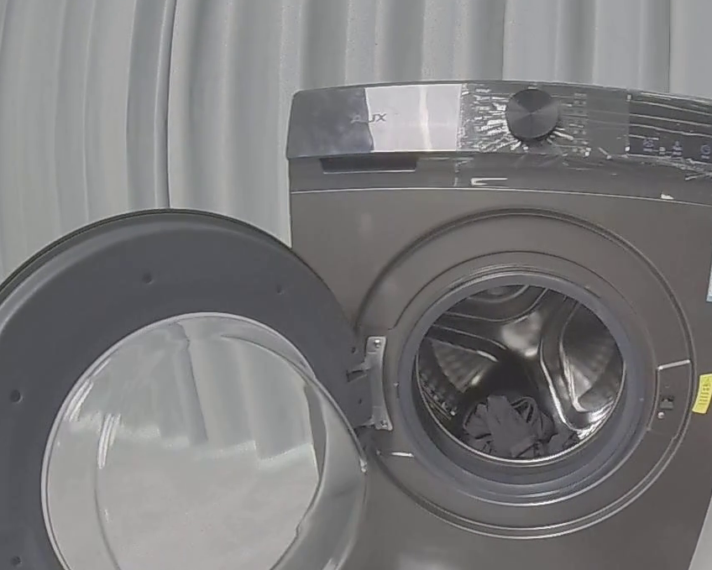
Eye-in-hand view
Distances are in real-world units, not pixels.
I want to know how far the spot at [709, 221] is from the spot at [526, 152]. Answer: Roughly 22.8 cm in a straight line.
I need to know which of the spot at [492, 409] and the spot at [614, 303] is farther from the camera. Answer: The spot at [492, 409] is further away.
Taking depth into account, what's the distance between the spot at [492, 409] and the spot at [531, 320]? Answer: I'd say 19.8 cm.
Depth reading at the spot at [526, 152]? Answer: Its depth is about 45.1 cm.
Tell me the distance between the spot at [614, 303] and the spot at [403, 217]. Answer: Around 27.3 cm.
